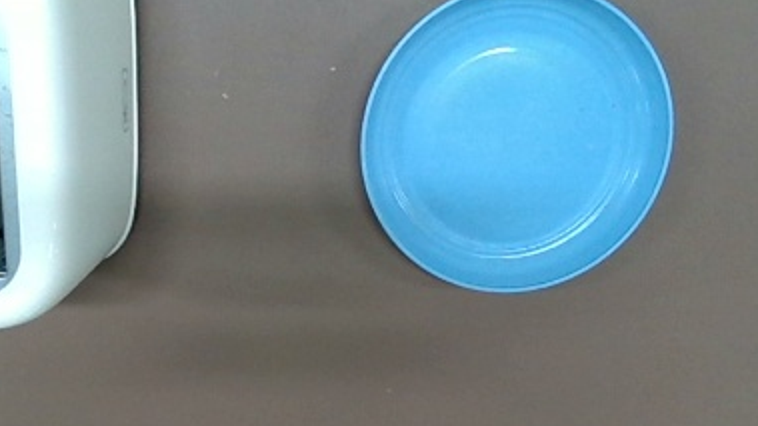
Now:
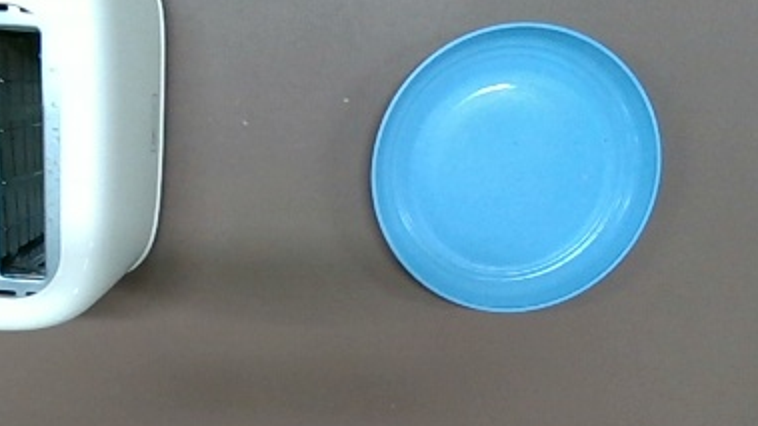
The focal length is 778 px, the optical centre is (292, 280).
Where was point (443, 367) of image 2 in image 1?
[441, 348]
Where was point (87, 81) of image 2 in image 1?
[39, 61]
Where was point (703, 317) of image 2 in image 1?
[717, 291]
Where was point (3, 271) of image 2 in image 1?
out of view
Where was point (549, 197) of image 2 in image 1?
[552, 168]
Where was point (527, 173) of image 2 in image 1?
[528, 143]
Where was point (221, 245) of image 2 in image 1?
[204, 226]
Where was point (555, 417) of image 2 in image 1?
[559, 398]
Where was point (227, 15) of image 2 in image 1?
out of view
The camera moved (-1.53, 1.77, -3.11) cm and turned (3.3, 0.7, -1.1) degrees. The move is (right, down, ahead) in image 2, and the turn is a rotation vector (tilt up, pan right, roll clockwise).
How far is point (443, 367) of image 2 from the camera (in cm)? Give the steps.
Same point in image 1: (441, 348)
Lens distortion: small
Without the rotation = (441, 348) rotated by (-3.3, -0.7, 1.1) degrees = (430, 396)
Disparity in y = 396 - 367 = 29 px
Pixels from centre = 396 - 280 = 116 px
Depth = (focal length × move down - pixels from centre × move ahead) / disparity = (778 × 1.77 - 116 × (-3.11)) / 29 = (1377.06 - (-360.76)) / 29 = 1737.82 / 29 = 59.9 cm
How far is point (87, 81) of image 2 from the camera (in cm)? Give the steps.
Same point in image 1: (39, 61)
Lens distortion: small
Without the rotation = (39, 61) rotated by (-3.3, -0.7, 1.1) degrees = (36, 103)
Disparity in x = 36 - 87 = -51 px
Pixels from centre = 36 - 292 = -256 px
Depth = (focal length × move right - pixels from centre × move ahead) / disparity = (778 × (-1.53) - (-256) × (-3.11)) / (-51) = (-1190.34 - 796.16) / (-51) = -1986.5 / (-51) = 39.0 cm
